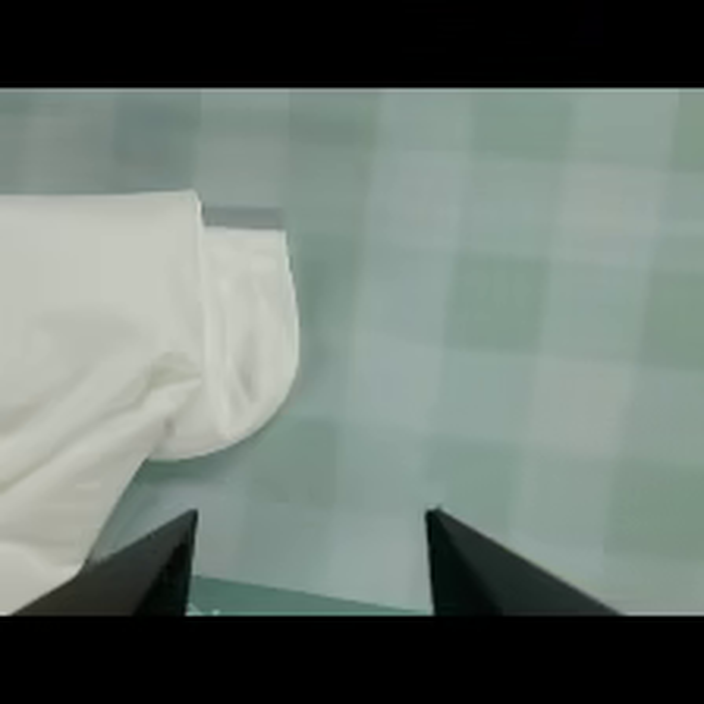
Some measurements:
Which one is deeper in the image, the spot at pixel column 526, row 592 or the spot at pixel column 196, row 202?
(A) the spot at pixel column 196, row 202
(B) the spot at pixel column 526, row 592
Answer: A
Between the spot at pixel column 196, row 202 and the spot at pixel column 205, row 215, how far is it?
Answer: 9 mm
Where along the depth axis is the spot at pixel column 64, row 130, counting from the camera?
(A) 106 mm
(B) 330 mm
(C) 60 mm
(D) 187 mm
Answer: B
